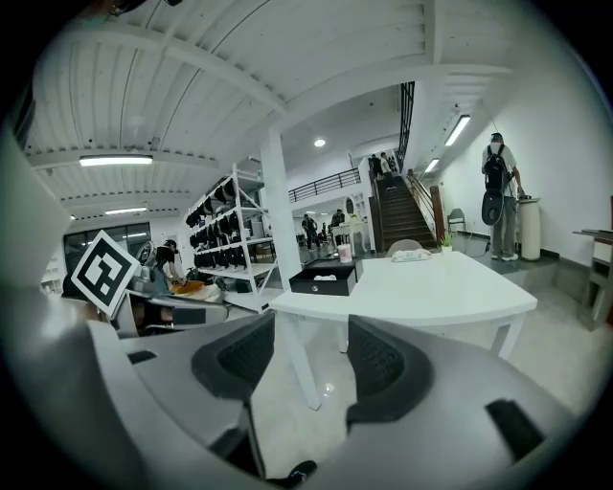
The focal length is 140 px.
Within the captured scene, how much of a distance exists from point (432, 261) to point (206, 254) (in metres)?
2.965

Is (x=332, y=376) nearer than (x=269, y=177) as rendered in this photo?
Yes

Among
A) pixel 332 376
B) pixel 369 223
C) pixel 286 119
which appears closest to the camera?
pixel 332 376

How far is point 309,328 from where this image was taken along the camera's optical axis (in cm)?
147.3

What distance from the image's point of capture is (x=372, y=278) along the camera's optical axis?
1.830 ft

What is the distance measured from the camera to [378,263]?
0.743 meters

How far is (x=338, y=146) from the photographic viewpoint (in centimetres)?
666.9

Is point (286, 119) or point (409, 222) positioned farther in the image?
point (409, 222)

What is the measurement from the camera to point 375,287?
472mm

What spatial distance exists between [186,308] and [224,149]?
11.064ft

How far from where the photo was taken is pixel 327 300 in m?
0.456

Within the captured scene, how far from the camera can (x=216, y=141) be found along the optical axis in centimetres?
204.2

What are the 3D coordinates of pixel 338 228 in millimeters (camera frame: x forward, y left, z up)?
(3860, -783, 459)

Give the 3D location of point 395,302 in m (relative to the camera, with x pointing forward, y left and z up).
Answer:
(0.350, -0.235, -0.159)

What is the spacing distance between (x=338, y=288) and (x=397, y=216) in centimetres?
427.0

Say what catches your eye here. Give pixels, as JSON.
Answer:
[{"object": "table", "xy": [450, 286]}]

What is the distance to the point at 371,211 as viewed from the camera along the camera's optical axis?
10.214 ft

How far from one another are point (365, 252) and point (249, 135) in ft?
11.559
